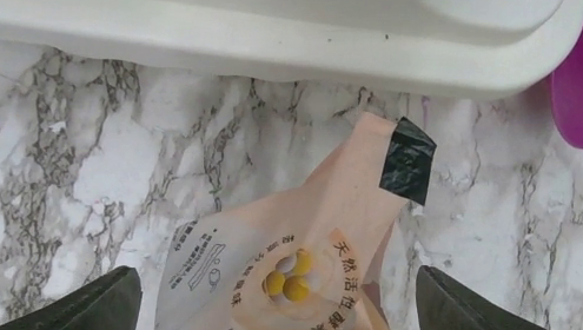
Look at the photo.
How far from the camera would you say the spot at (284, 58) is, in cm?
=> 23.4 cm.
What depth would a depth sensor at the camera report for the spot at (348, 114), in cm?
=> 32.1 cm.
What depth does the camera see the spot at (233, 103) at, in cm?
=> 31.5 cm.
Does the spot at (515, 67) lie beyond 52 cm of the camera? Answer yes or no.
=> No.
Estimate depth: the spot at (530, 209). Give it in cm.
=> 32.8 cm.
